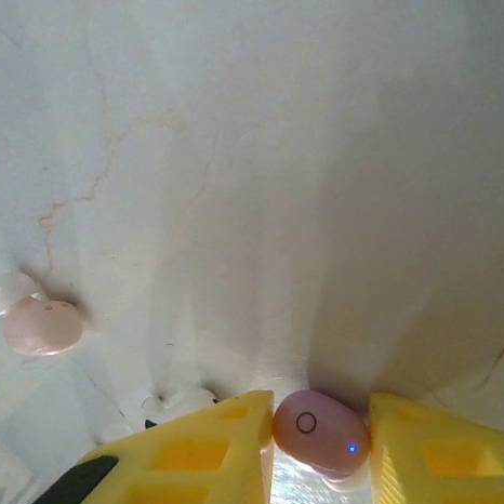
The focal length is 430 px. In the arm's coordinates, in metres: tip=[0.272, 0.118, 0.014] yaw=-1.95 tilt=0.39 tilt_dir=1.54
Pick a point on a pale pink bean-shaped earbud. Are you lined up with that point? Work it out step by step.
Pale pink bean-shaped earbud: at (319, 430)
Where the gripper would land: (323, 411)
Gap right in the image ≈ 0.001 m
Gap up in the image ≈ 0.002 m
Image right, in the arm's axes = (cos(yaw), sin(yaw)) = (cos(-1.95), sin(-1.95)) = (-0.370, -0.929)
Image up, in the arm's axes = (-sin(yaw), cos(yaw)) = (0.929, -0.370)
Move = gap right * image right + gap up * image up = 0.001 * (-0.370, -0.929) + 0.002 * (0.929, -0.370) = (0.001, -0.002) m
Goal = tip + move = (0.272, 0.118) + (0.001, -0.002) = (0.273, 0.116) m
Length of the move = sqrt(0.001^2 + (-0.002)^2) = 0.002 m
Lined up (within 0.02 m)? 0.002 < 0.02, so yes
